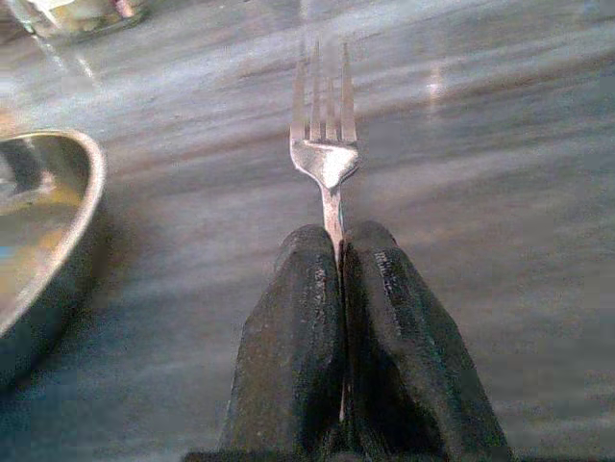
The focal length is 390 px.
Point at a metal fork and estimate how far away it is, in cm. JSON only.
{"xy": [328, 158], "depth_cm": 13.4}
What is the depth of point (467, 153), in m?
0.13
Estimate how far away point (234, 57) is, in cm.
24.5
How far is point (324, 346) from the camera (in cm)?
6.0
